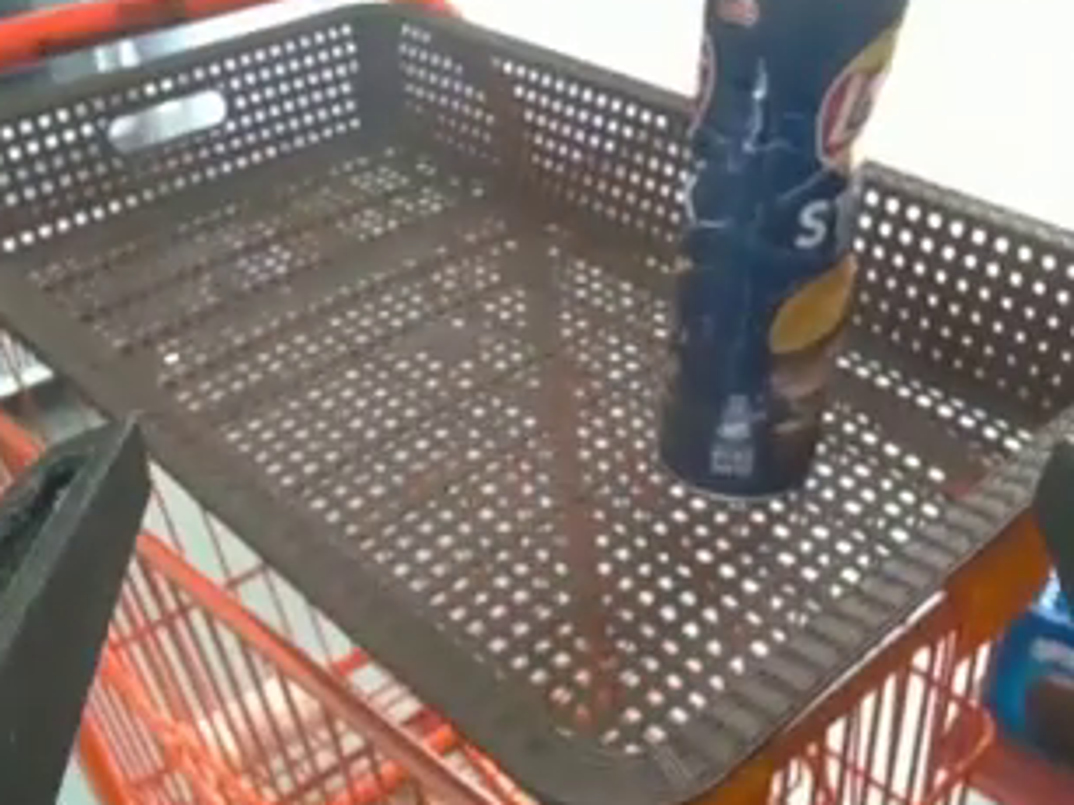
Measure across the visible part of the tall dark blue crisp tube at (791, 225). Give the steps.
True span ≈ 5.4 cm
Edges: (689, 205), (851, 237)
Span in pixels = sqrt((851 - 689)^2 + (237 - 205)^2) = 165 px
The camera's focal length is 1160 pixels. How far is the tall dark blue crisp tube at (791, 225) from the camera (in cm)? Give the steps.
Depth = focal length * true span / span in pixels = 1160 * 5.4 / 165 = 38.0 cm
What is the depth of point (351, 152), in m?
0.71
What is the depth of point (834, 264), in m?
0.39
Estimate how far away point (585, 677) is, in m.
0.40
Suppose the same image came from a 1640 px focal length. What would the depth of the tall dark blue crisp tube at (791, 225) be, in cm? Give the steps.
Depth = focal length * true span / span in pixels = 1640 * 5.4 / 165 = 53.7 cm
